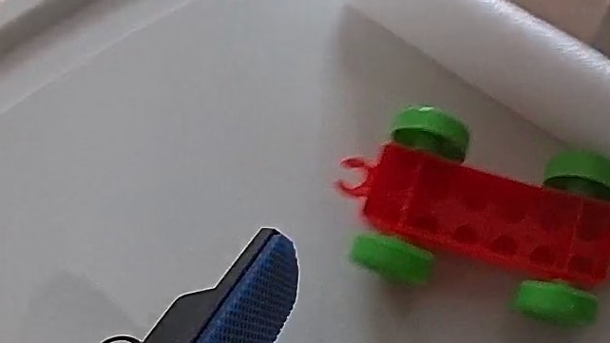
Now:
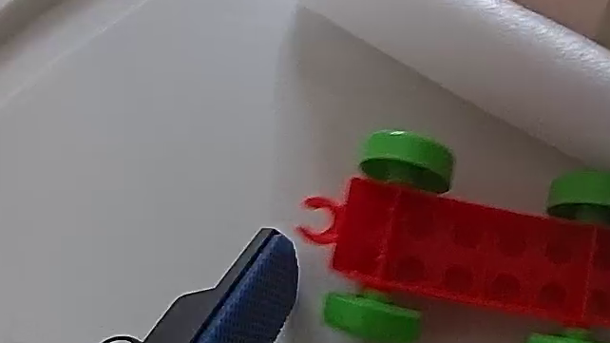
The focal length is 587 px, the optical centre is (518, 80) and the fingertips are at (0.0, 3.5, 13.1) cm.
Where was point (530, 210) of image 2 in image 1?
[530, 181]
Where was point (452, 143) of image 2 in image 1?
[469, 122]
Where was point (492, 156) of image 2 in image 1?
[501, 135]
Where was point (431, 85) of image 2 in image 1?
[453, 76]
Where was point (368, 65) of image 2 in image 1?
[402, 56]
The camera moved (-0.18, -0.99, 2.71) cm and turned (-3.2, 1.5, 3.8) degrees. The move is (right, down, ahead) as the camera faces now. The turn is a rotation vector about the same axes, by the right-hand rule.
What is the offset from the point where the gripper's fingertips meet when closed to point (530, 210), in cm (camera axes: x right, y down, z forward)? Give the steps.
Same point in image 1: (530, 181)
Lens distortion: small
Corrected for the turn = (530, 181) rotated by (3.2, -1.5, -3.8) degrees = (520, 147)
Shift in y = 147 - 210 = -63 px
Pixels from centre = 147 - 80 = 67 px
Depth = (focal length × move down - pixels from centre × move ahead) / shift = (587 × (-0.99) - 67 × 2.71) / (-63) = (-581.13 - 181.57) / (-63) = -762.7 / (-63) = 12.1 cm
Right of the camera = (x - centre x) × depth / focal length = (530 - 518) × 12.1 / 587 = 0.2 cm
Down from the camera = (y - centre y) × depth / focal length = (210 - 80) × 12.1 / 587 = 2.7 cm
Offset = (right, down, depth) - fingertips = (0.2, 2.7, 12.1) - (0.0, 3.5, 13.1) = (0.2, -0.8, -1.0) cm
If I closed now, would that point be between the fingertips? yes
